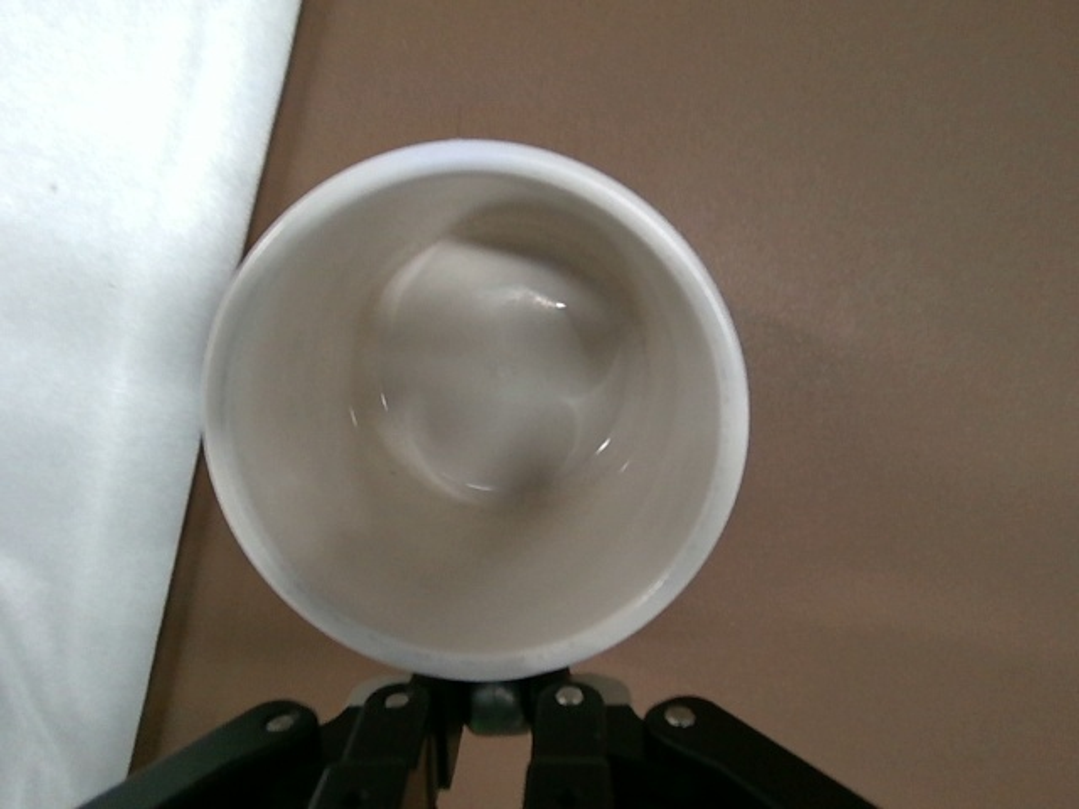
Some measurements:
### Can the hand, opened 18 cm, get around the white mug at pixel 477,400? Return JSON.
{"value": true}

